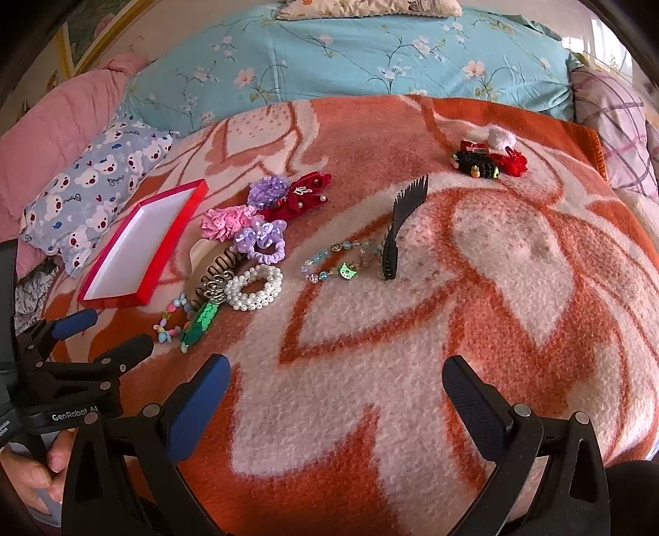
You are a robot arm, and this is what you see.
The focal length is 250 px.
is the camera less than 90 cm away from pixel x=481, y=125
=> Yes
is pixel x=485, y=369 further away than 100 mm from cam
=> Yes
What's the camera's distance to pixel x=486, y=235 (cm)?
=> 22.5 cm
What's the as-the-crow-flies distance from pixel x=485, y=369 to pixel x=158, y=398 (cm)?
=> 28.7 cm
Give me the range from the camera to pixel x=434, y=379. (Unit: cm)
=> 14.6 cm
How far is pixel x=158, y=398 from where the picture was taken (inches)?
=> 7.5 in
